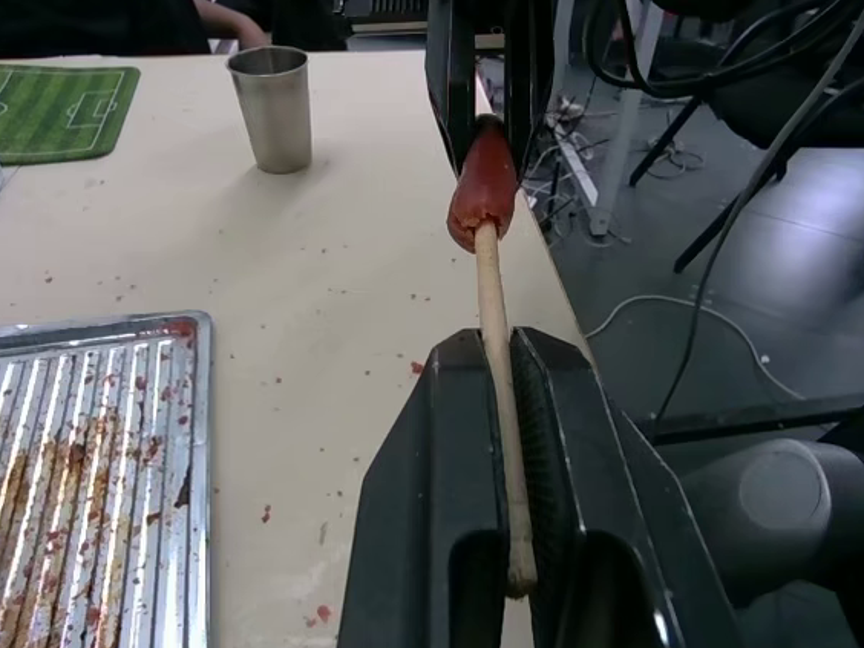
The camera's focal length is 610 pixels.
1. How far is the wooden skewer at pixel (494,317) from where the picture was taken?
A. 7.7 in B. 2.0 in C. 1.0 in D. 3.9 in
D.
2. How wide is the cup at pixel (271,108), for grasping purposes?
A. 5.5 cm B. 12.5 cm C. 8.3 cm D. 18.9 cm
A.
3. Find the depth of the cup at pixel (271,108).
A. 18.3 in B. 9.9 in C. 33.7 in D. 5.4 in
A.
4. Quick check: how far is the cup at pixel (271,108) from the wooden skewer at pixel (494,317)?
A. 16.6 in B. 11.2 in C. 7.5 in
A.
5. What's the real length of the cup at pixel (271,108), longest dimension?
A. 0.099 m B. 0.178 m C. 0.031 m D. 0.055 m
A.
